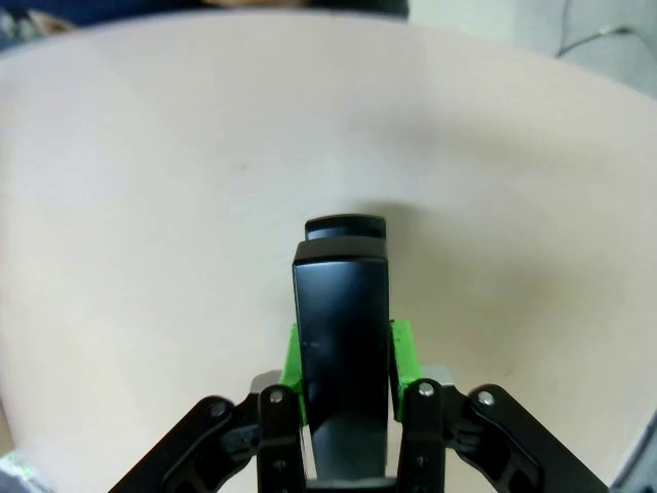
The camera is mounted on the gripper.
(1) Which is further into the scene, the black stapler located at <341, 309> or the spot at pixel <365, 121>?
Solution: The spot at pixel <365, 121>
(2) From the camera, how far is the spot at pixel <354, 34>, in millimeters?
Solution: 178 mm
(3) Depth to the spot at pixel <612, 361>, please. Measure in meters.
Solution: 0.17 m
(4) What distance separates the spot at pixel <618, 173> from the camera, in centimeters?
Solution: 16 cm
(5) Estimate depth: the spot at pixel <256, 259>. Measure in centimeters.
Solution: 21 cm
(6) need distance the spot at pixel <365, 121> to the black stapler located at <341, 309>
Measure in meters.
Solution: 0.11 m
